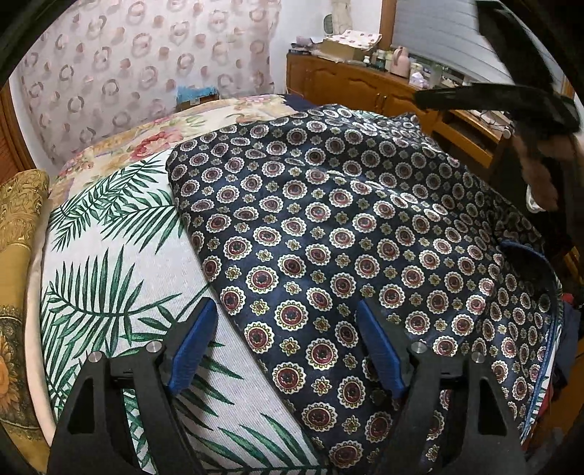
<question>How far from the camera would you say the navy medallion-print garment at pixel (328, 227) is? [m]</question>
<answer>Approximately 0.156 m.</answer>
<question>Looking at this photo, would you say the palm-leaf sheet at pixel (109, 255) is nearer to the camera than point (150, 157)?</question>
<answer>Yep.</answer>
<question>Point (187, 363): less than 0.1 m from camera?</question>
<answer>Yep.</answer>
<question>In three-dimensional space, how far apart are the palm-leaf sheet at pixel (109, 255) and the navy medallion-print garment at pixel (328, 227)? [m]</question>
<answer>Approximately 0.176 m.</answer>
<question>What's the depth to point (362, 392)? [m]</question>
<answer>Approximately 0.095 m.</answer>
